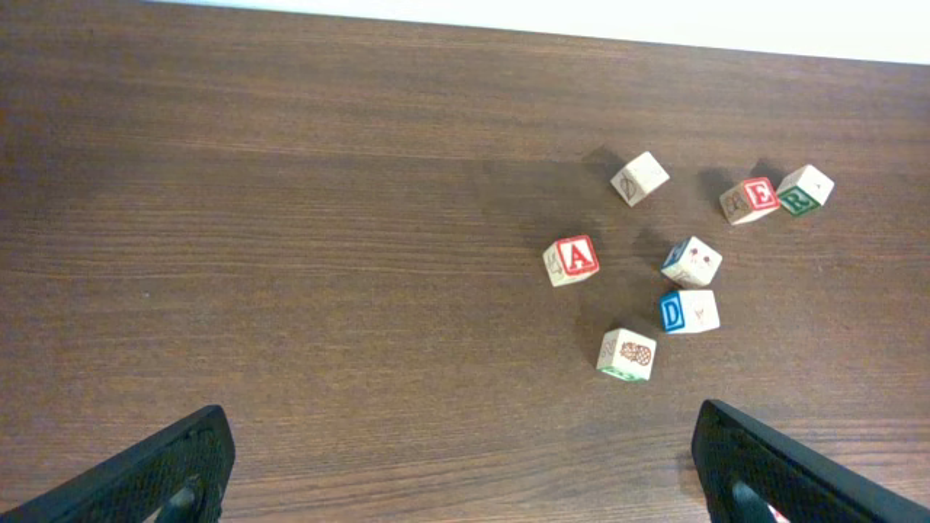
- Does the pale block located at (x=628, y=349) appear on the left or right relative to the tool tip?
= right
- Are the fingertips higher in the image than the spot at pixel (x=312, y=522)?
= yes
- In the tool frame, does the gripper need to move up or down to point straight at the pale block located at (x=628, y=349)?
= down
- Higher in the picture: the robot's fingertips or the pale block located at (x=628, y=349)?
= the pale block located at (x=628, y=349)
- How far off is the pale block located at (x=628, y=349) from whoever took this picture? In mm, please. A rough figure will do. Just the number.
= 354
